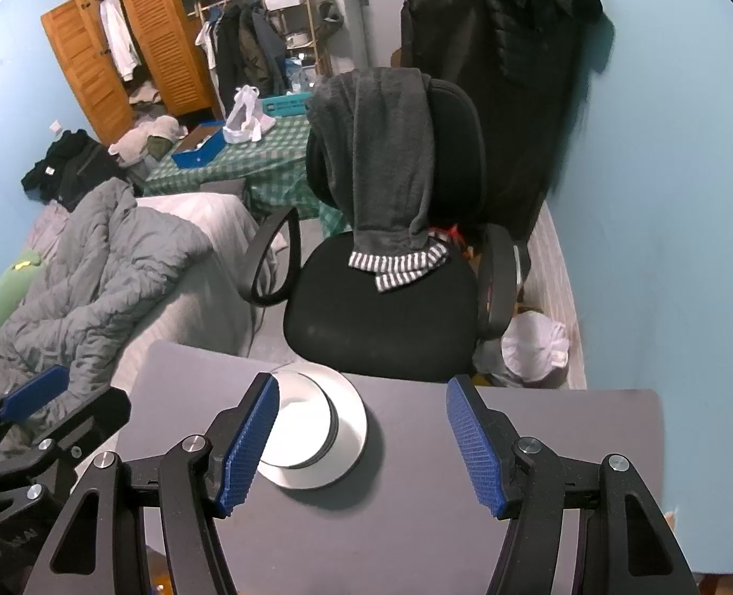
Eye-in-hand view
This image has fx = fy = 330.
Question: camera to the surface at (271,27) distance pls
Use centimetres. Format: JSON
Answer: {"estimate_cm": 134.8}

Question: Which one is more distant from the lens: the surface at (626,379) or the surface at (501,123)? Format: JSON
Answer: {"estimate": "surface at (501,123)"}

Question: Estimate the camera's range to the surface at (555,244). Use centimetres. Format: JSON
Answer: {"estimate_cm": 90.1}

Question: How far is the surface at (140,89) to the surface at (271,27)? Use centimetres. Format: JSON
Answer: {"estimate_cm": 115.6}

